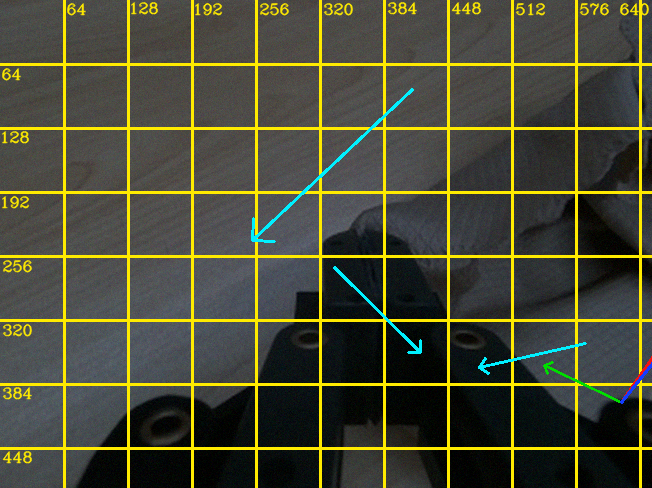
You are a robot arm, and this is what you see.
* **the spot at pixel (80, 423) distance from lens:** 122 mm.
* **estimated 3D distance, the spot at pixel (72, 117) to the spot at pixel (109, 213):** 51 mm.
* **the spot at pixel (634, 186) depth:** 152 mm.
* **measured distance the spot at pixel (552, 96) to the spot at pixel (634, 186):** 100 mm.
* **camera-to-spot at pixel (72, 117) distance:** 177 mm.
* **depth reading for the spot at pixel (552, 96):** 233 mm.
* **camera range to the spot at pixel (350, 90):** 211 mm.
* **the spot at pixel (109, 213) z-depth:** 157 mm.
